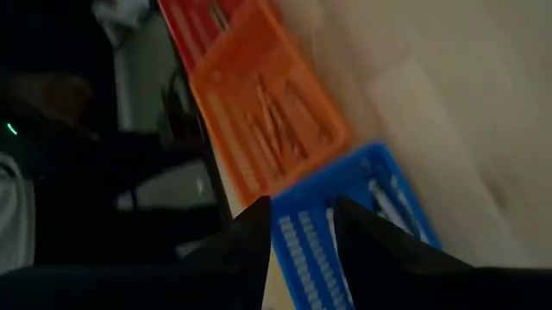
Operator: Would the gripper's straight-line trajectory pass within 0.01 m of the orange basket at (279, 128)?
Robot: No.
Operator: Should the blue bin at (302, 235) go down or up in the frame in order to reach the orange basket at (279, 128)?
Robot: Up.
